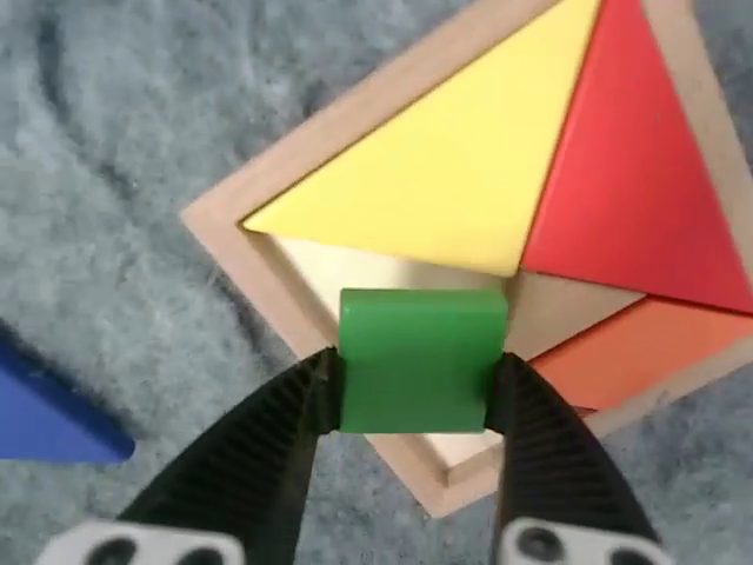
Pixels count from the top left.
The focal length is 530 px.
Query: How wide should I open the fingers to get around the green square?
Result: ~34 mm
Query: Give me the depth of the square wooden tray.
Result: ~171 mm
